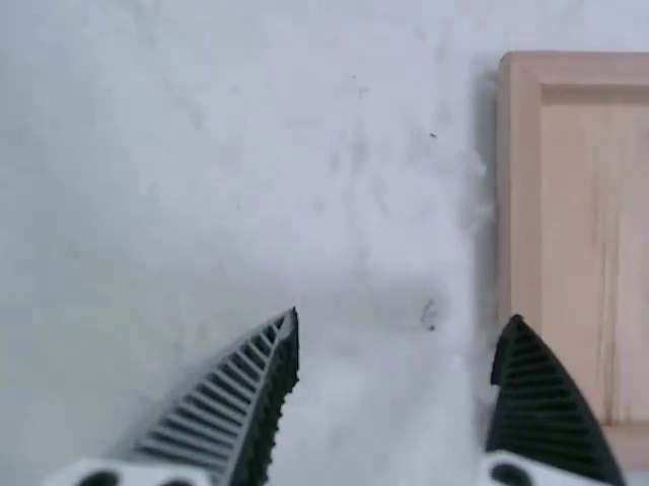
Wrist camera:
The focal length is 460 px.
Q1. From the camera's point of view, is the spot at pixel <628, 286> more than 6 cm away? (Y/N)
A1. Y.

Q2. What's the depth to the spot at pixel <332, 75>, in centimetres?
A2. 14.0

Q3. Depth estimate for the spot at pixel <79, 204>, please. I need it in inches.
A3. 5.4

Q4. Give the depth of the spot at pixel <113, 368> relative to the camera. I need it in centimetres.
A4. 13.7

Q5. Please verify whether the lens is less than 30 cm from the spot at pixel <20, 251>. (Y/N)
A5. Y.

